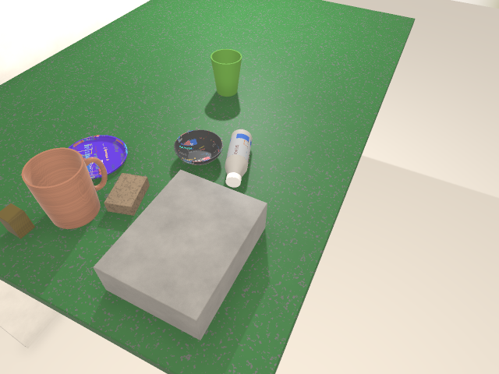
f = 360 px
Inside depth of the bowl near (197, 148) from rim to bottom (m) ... 0.03
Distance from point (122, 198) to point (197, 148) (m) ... 0.21
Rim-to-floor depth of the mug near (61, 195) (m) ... 0.11
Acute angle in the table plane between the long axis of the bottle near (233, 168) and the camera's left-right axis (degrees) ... 84
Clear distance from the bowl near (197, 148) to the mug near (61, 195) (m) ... 0.14
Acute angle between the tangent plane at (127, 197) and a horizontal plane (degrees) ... 0
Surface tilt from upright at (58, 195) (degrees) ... 1
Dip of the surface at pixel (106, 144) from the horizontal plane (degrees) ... 2
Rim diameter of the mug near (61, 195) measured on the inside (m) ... 0.09
